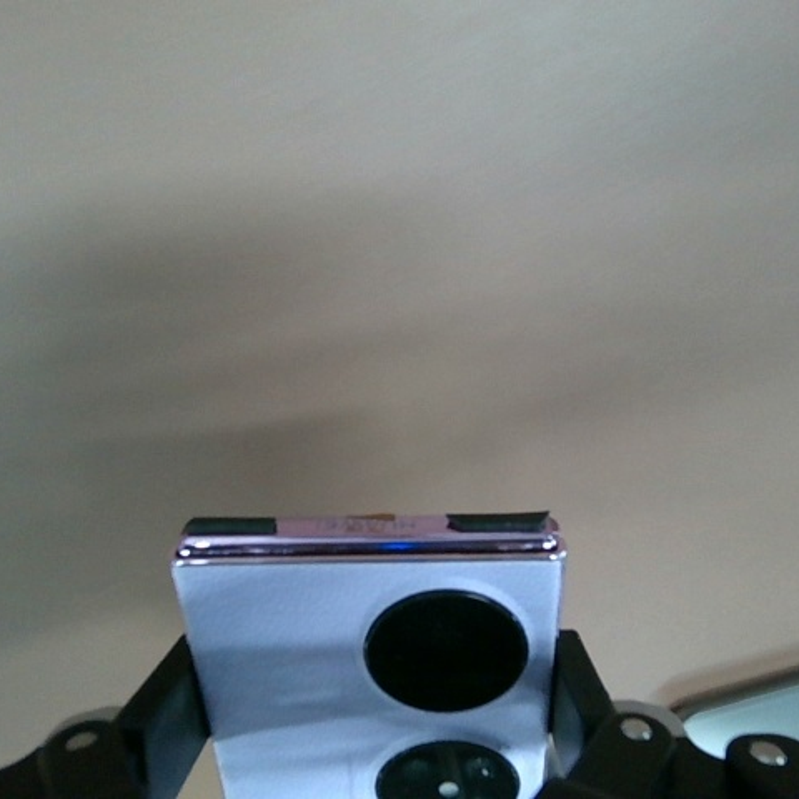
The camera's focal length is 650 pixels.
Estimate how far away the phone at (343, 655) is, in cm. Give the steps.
Real span ~ 7.3 cm
Opposite edges: (193, 655), (553, 655)
Span in the image = 553 - 193 = 360 px
Distance from the camera = focal length * real span / span in the image = 650 * 7.3 / 360 = 13.2 cm
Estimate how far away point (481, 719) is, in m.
0.136
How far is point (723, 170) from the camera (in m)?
0.237
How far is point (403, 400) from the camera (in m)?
0.250
